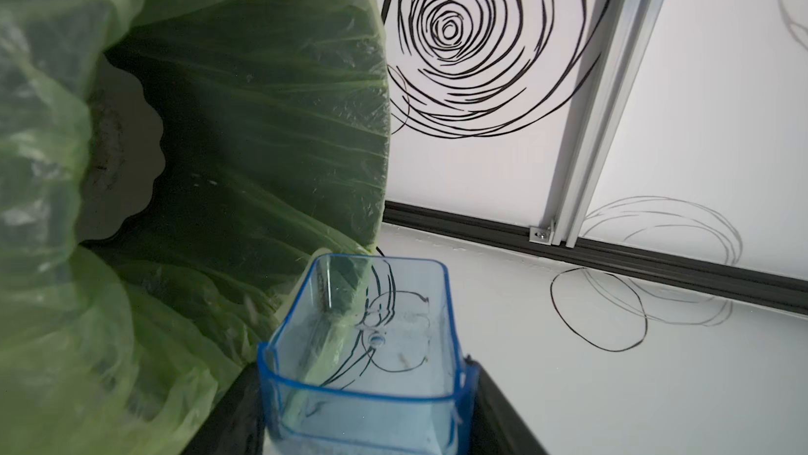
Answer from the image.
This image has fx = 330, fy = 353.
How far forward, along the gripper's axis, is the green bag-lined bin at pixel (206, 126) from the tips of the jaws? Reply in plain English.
Looking down the gripper's axis, the fingertips are behind the green bag-lined bin at pixel (206, 126) by 7.9 inches.
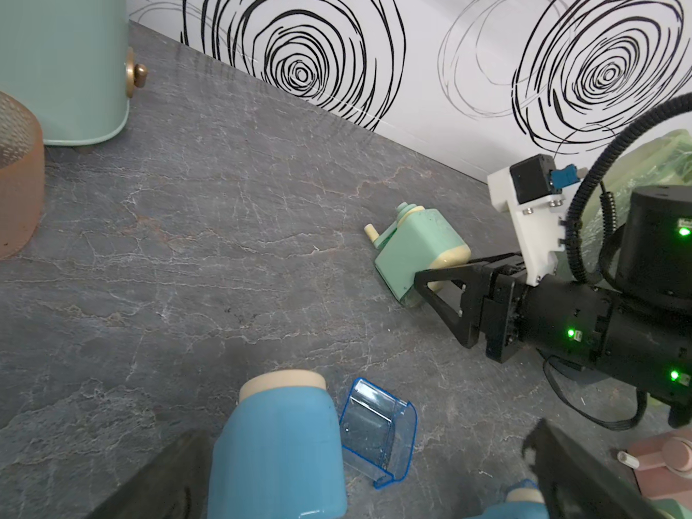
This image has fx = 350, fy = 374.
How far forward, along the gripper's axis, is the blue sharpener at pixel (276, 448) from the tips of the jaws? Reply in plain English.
Looking down the gripper's axis, the fingertips are behind the blue sharpener at pixel (276, 448) by 1.7 inches.
